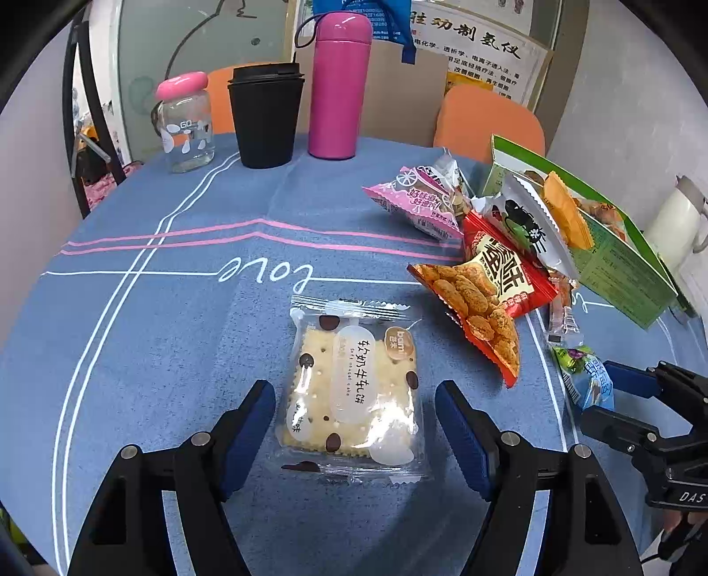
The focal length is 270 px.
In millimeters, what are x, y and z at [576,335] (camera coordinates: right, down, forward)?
(148, 16, 139)

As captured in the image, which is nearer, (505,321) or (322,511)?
(322,511)

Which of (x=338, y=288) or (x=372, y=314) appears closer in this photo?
(x=372, y=314)

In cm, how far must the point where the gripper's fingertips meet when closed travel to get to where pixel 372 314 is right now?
3.5

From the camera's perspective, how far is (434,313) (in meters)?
0.164

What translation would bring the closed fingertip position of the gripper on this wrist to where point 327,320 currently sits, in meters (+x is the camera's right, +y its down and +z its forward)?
(-0.014, -0.031, 0.002)

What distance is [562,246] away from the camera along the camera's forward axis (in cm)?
12.9

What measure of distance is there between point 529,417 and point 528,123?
0.824 m

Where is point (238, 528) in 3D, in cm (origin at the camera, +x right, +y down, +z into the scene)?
(-4.9, 9.1, 8.0)

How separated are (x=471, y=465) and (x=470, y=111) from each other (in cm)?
77.1

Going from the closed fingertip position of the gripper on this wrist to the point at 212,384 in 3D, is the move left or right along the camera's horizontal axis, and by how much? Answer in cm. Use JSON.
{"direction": "left", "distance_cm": 7.1}

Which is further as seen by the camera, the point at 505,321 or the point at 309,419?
the point at 505,321

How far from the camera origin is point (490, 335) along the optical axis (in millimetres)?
127

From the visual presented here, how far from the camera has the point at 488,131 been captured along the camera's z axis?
54.8 centimetres

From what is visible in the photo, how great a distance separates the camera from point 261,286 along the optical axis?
16.1cm

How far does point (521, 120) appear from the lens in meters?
0.525

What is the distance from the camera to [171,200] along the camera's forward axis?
22.1 centimetres

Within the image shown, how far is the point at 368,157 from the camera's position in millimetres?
321

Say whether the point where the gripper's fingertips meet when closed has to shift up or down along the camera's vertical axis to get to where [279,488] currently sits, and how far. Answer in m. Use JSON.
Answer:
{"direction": "down", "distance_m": 0.040}

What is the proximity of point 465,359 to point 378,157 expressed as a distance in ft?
0.962

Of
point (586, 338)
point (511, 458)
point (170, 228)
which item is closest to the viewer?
point (511, 458)

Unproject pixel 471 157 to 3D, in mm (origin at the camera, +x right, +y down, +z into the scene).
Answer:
(303, -406, 590)

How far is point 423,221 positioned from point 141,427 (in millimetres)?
215

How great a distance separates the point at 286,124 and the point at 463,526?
363mm

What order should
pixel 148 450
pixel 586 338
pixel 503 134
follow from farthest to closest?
1. pixel 503 134
2. pixel 586 338
3. pixel 148 450

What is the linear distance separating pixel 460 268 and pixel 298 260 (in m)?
0.104

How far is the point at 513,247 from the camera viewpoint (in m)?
0.160
